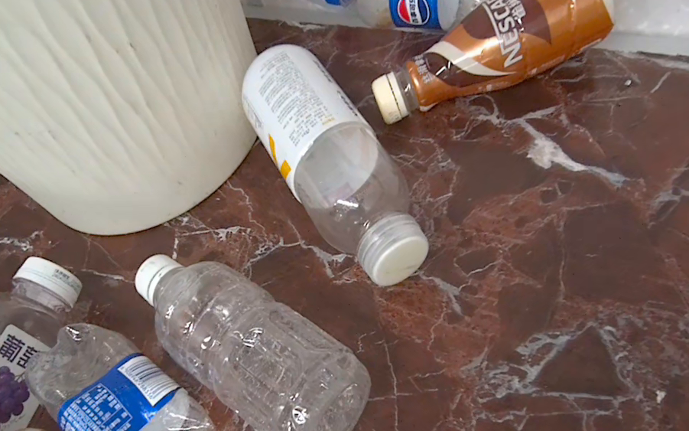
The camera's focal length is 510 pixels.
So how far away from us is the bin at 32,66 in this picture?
I'd say 292 millimetres.
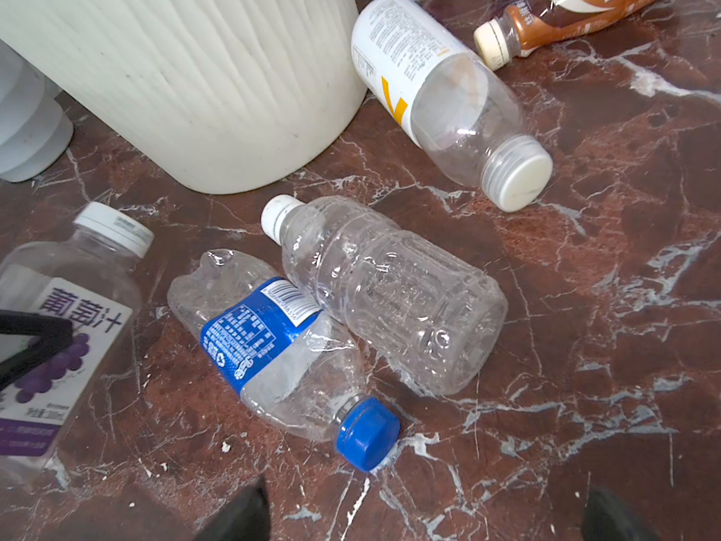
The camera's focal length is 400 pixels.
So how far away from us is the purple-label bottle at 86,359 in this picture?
I'd say 255 millimetres.
